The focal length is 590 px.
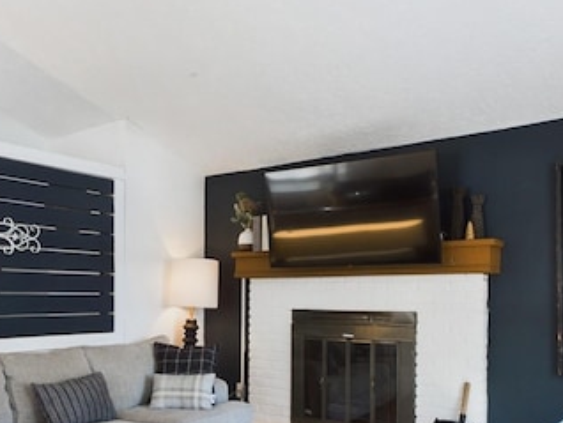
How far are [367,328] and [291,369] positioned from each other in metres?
0.75

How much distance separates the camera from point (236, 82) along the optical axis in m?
4.03

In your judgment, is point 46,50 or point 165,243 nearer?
point 46,50

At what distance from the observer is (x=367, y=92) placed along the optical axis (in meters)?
4.02

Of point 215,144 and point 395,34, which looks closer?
point 395,34

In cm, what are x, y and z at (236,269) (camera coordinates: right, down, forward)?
(-41, 52, 518)

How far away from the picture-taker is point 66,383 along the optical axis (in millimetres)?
3373

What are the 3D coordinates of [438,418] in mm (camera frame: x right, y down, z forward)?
(1085, 1462, 4197)

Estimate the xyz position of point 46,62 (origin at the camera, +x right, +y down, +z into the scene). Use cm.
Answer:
(-159, -99, 399)

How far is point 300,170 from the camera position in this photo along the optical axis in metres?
4.60

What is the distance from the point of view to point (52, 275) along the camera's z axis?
4.11 metres

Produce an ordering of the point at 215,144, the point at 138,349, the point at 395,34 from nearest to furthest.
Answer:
the point at 395,34
the point at 138,349
the point at 215,144

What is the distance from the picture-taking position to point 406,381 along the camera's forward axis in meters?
4.37

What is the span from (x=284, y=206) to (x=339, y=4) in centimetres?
181

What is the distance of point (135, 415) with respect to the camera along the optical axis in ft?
12.0

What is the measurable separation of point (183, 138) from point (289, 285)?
150 cm

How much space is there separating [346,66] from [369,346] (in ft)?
6.80

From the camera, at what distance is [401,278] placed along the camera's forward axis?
177 inches

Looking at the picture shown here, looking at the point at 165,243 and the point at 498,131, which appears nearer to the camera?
the point at 498,131

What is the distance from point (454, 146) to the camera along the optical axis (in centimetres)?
451

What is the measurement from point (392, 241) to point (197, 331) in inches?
78.1

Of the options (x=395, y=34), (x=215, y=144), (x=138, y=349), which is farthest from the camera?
(x=215, y=144)

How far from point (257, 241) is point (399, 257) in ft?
4.41
